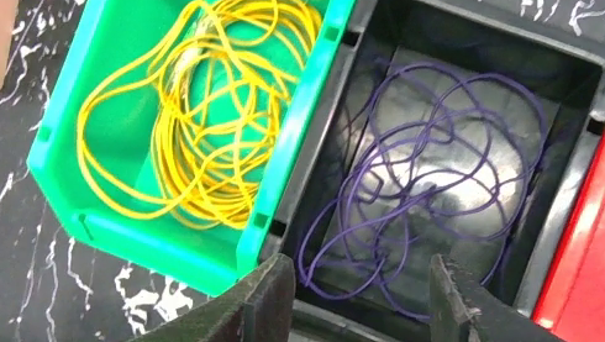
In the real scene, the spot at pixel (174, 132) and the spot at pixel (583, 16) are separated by 245 millimeters, point to point.
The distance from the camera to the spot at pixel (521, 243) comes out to 254 millimeters.
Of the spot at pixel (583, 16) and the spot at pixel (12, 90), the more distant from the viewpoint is the spot at pixel (12, 90).
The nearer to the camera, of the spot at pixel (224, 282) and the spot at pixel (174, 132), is the spot at pixel (224, 282).
